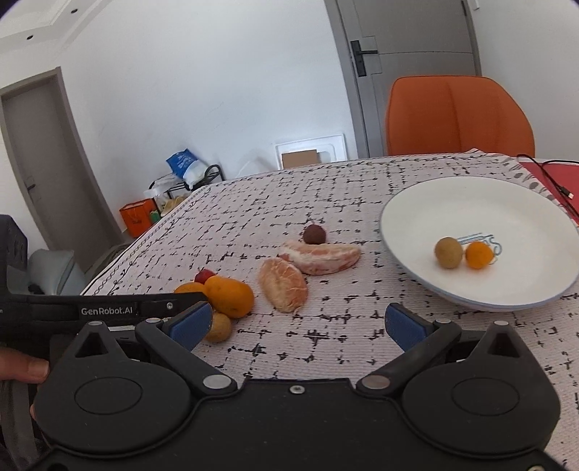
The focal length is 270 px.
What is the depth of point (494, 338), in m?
0.065
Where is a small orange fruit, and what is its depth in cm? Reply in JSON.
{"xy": [479, 254], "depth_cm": 19.2}
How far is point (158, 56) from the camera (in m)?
1.503
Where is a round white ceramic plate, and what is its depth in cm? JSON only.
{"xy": [473, 201], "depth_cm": 26.3}
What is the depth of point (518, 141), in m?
0.537
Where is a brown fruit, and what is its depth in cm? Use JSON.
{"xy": [314, 234], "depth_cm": 29.1}
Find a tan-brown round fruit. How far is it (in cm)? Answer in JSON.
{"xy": [449, 252], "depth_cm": 20.3}
